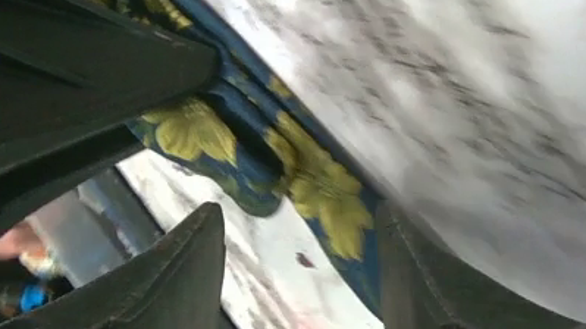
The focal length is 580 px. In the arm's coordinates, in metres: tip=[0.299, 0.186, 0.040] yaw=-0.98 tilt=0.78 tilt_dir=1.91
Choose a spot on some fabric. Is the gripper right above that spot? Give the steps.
Fabric: pixel (246, 134)
Spot straight below the gripper: (354, 171)
Error right in the picture: about -0.029 m
Error up in the picture: about 0.005 m
Picture right, in the arm's axes = (cos(yaw), sin(yaw)) = (cos(-0.98), sin(-0.98)) = (0.557, -0.830)
Picture up, in the arm's axes = (-sin(yaw), cos(yaw)) = (0.830, 0.557)
Move = error right * picture right + error up * picture up = -0.029 * (0.557, -0.830) + 0.005 * (0.830, 0.557) = (-0.012, 0.027) m
Goal = tip + move = (0.299, 0.186) + (-0.012, 0.027) = (0.287, 0.213) m
Length of the move = sqrt((-0.012)^2 + 0.027^2) = 0.030 m
Lined up (within 0.02 m)? 0.030 >= 0.02, so no
